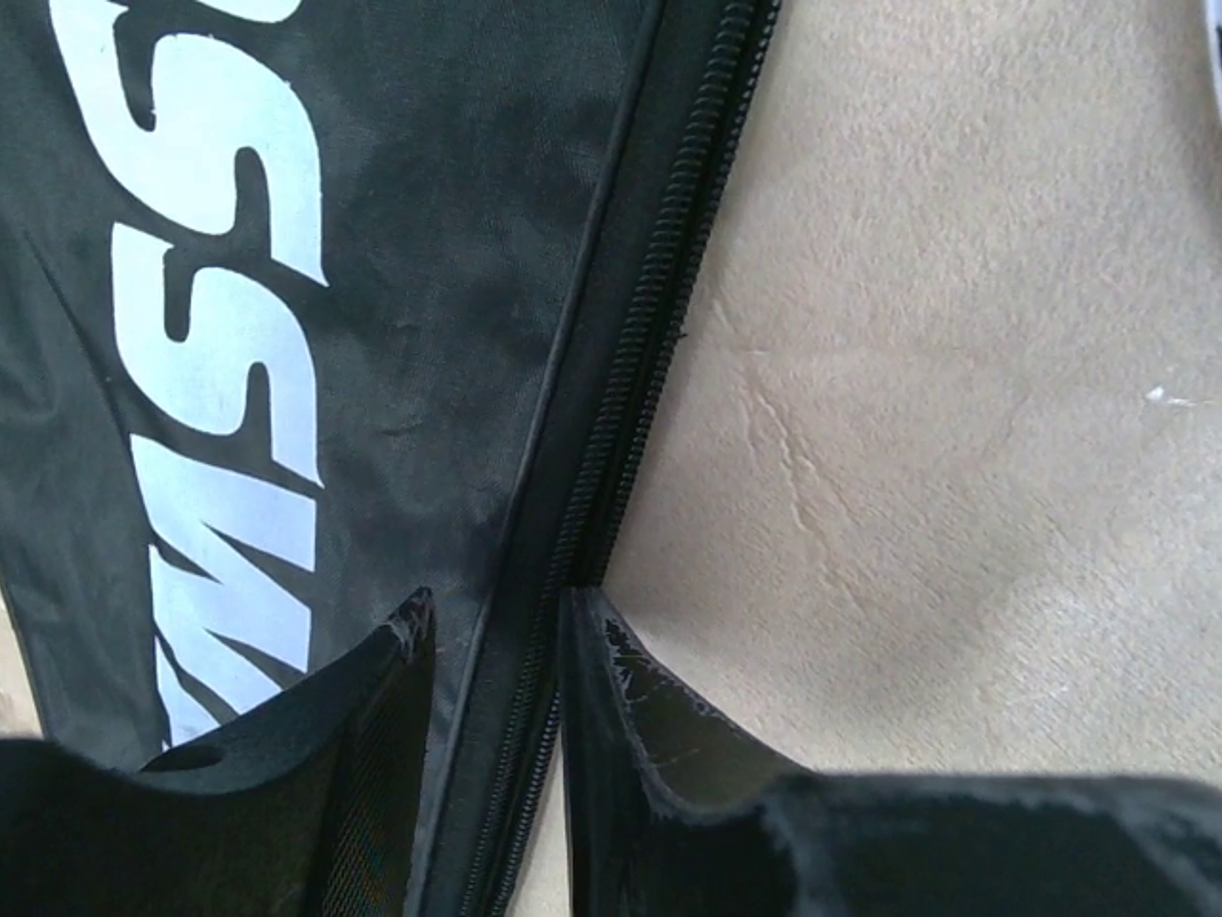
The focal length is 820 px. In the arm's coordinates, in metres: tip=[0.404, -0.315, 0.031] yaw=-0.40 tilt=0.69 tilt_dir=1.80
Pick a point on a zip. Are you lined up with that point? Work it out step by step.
Zip: pixel (644, 352)
Spot straight below the gripper: (528, 594)
Error right in the image ≈ 0.020 m
Error up in the image ≈ 0.047 m
Image right, in the arm's axes = (cos(yaw), sin(yaw)) = (cos(-0.40), sin(-0.40)) = (0.921, -0.389)
Image up, in the arm's axes = (-sin(yaw), cos(yaw)) = (0.389, 0.921)
Move = error right × image right + error up × image up = 0.020 × (0.921, -0.389) + 0.047 × (0.389, 0.921) = (0.037, 0.036) m
Target = tip + move = (0.404, -0.315) + (0.037, 0.036) = (0.441, -0.279) m
Distance to move = √(0.037² + 0.036²) = 0.052 m
Lined up (within 0.02 m)? 0.052 ≥ 0.02, so no
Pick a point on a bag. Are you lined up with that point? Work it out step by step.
Bag: pixel (291, 234)
Spot straight below the gripper: (528, 594)
Error right in the image ≈ -0.050 m
Error up in the image ≈ 0.064 m
Image right, in the arm's axes = (cos(yaw), sin(yaw)) = (cos(-0.40), sin(-0.40)) = (0.921, -0.389)
Image up, in the arm's axes = (-sin(yaw), cos(yaw)) = (0.389, 0.921)
Move = error right × image right + error up × image up = -0.050 × (0.921, -0.389) + 0.064 × (0.389, 0.921) = (-0.021, 0.078) m
Target = tip + move = (0.404, -0.315) + (-0.021, 0.078) = (0.383, -0.237) m
Distance to move = √((-0.021)² + 0.078²) = 0.081 m
Lined up (within 0.02 m)? 0.081 ≥ 0.02, so no
